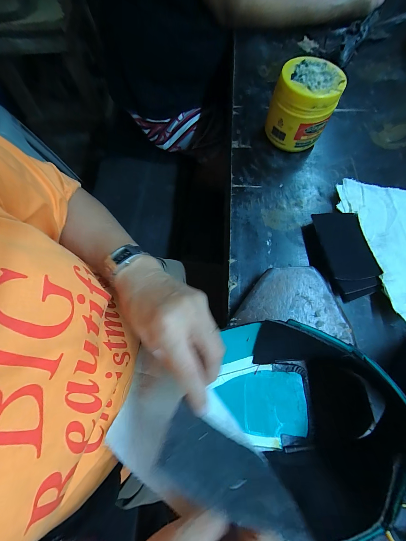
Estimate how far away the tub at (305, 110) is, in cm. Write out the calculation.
Endpoints: (323, 59), (280, 149)
Real size ~ 16.0 cm
Apparent size = sqrt((323 - 280)**2 + (149 - 59)**2) = 100 px
Focal length ~ 220 px
Distance from the camera = focal length * real size / apparent size = 220 * 16.0 / 100 = 35.2 cm
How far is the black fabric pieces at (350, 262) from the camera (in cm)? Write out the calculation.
Endpoints: (329, 213), (365, 295)
Real size ~ 13.0 cm
Apparent size = sqrt((365 - 329)**2 + (295 - 213)**2) = 90 px
Distance from the camera = focal length * real size / apparent size = 220 * 13.0 / 90 = 31.8 cm
